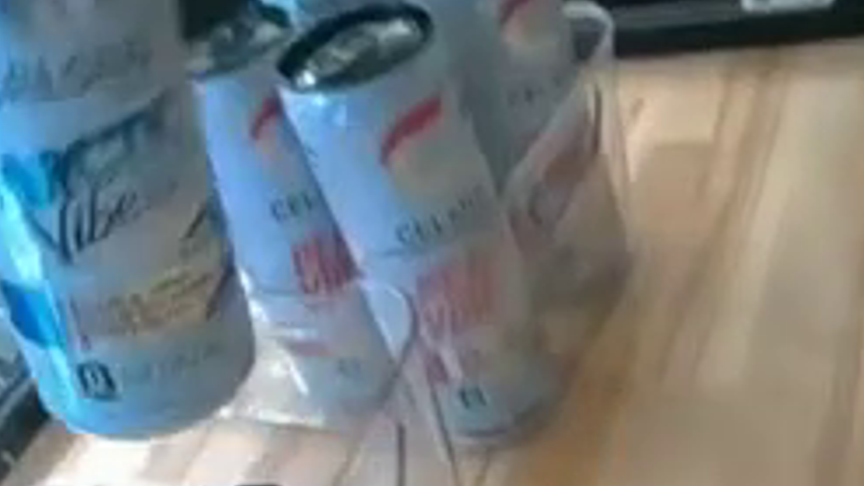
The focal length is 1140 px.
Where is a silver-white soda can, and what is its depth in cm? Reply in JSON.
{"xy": [288, 246], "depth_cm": 40.9}
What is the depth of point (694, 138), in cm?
57.3
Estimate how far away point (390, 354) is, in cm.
42.9
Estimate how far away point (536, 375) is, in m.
0.440
